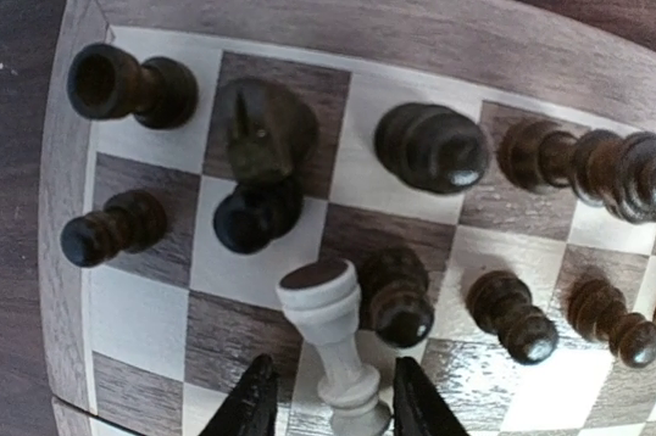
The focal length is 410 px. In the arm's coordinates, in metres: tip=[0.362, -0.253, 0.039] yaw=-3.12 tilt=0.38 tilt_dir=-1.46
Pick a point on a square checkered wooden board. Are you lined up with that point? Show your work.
Square checkered wooden board: pixel (178, 314)
Spot straight below the gripper: (336, 375)
Offset right in the picture ~ -0.042 m
Offset up in the picture ~ 0.013 m
Picture right, in the arm's axes = (cos(yaw), sin(yaw)) = (cos(-3.12), sin(-3.12)) = (-1.000, -0.022)
Picture up, in the arm's axes = (-sin(yaw), cos(yaw)) = (0.022, -1.000)
Move = offset right * picture right + offset up * picture up = -0.042 * (-1.000, -0.022) + 0.013 * (0.022, -1.000) = (0.042, -0.012) m
New position = tip + move = (0.362, -0.253) + (0.042, -0.012) = (0.404, -0.265) m
Length of the move = sqrt(0.042**2 + (-0.012)**2) = 0.044 m
Lined up (within 0.02 m)? 0.044 >= 0.02, so no
